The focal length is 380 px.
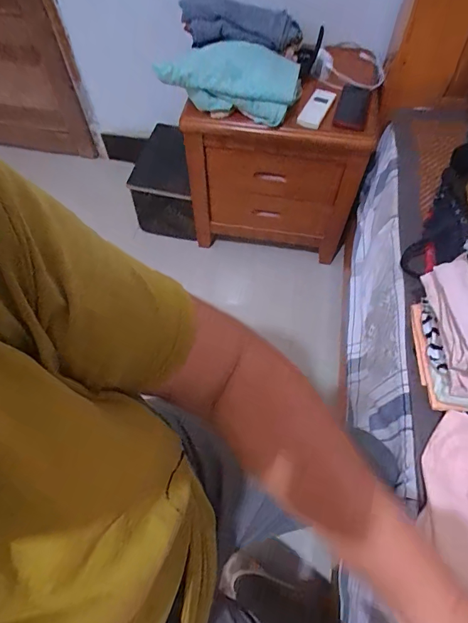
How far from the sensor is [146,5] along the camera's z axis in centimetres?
116.1

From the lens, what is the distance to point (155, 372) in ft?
0.843

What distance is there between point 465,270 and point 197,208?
89.0cm

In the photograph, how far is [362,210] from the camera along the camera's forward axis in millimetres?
1033

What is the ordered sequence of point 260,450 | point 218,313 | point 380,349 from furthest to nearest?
point 380,349, point 218,313, point 260,450

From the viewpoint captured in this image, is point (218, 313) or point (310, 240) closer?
point (218, 313)

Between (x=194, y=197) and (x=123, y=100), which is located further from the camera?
(x=123, y=100)

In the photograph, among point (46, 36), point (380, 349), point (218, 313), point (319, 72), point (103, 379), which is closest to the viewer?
point (103, 379)

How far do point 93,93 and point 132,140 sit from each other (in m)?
0.285

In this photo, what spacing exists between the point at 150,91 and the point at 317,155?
759mm

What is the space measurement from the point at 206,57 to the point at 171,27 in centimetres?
25.0

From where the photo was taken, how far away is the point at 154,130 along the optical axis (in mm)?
1435

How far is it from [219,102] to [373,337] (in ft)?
2.218

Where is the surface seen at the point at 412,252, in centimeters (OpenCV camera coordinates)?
(34.0, -11.3, 72.4)

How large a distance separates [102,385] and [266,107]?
873mm

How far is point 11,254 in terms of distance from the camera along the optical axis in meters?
0.176

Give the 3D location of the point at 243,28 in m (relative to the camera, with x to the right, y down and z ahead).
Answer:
(0.023, -0.707, 0.948)

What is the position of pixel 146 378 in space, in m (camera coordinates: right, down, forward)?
(-0.059, 0.045, 0.254)

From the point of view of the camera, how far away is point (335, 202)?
110.7 cm

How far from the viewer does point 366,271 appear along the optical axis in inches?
35.37

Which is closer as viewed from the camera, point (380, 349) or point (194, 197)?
point (380, 349)

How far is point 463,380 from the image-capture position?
0.509m

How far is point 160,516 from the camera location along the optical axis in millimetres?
255
